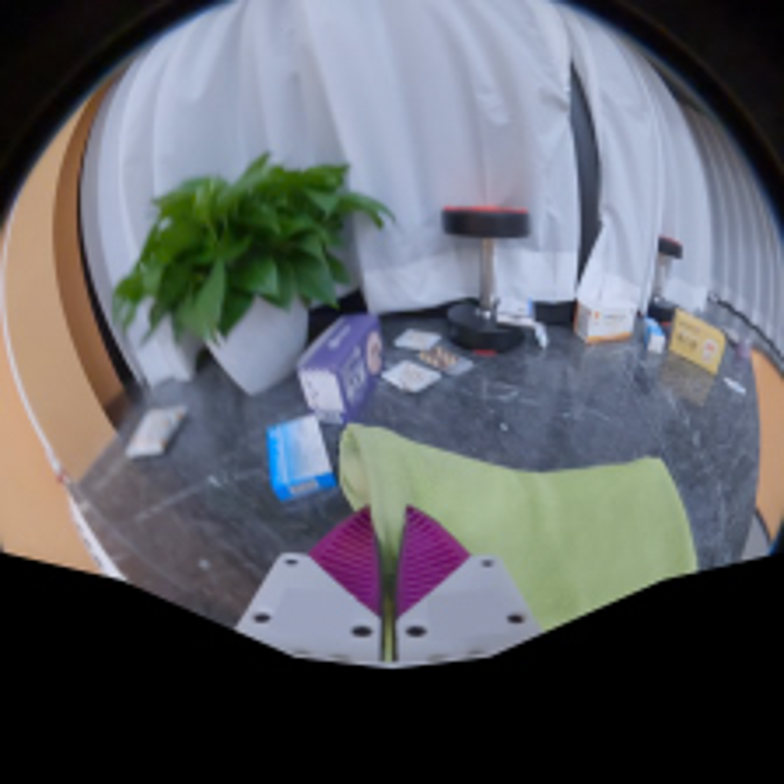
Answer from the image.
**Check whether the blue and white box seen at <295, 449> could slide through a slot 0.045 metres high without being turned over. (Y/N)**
Y

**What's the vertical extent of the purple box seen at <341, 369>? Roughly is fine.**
About 0.09 metres

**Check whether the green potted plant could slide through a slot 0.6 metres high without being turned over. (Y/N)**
Y

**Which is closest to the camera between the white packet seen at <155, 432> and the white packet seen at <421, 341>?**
The white packet seen at <155, 432>

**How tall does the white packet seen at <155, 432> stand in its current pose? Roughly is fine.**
About 0.03 metres

